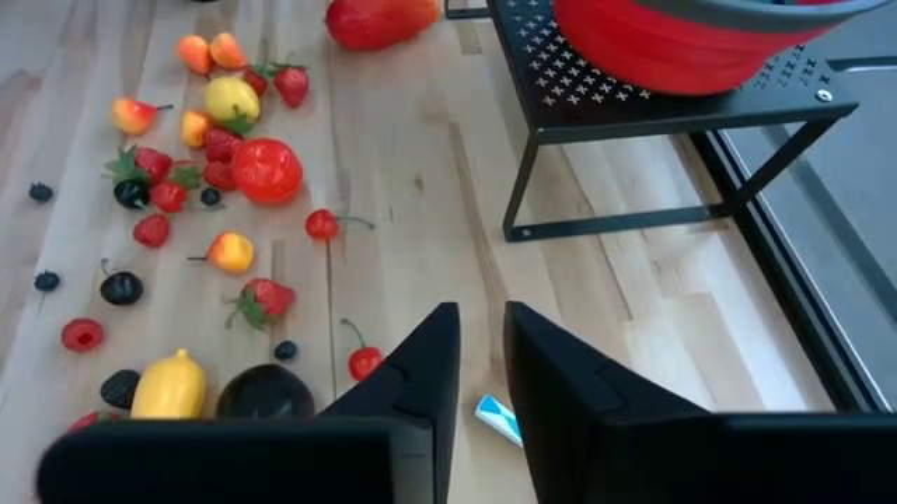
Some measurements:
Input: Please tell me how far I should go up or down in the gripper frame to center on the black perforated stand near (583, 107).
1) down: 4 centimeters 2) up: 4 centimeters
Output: 2)
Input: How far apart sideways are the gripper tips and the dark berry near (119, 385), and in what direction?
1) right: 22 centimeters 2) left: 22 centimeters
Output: 2)
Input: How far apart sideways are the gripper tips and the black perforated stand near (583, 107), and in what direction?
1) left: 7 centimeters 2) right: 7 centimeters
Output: 2)
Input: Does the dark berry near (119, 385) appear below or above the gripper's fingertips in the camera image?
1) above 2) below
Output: 2)
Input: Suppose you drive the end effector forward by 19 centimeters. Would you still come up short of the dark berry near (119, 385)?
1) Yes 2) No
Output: 2)
